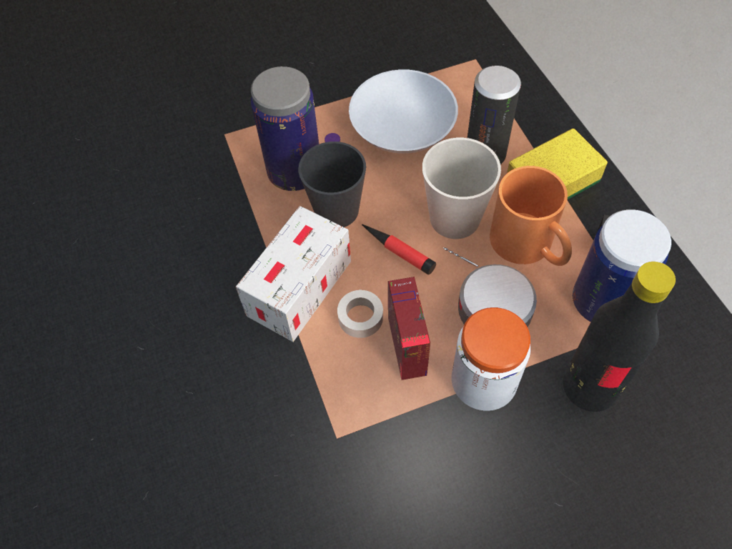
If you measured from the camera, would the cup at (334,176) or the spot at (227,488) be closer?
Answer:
the spot at (227,488)
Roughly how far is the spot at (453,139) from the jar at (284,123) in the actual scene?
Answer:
19.5 cm
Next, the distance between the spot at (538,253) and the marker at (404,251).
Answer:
15.7 cm
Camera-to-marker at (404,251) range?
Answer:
87.9 cm
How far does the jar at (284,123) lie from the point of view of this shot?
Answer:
83.5 cm
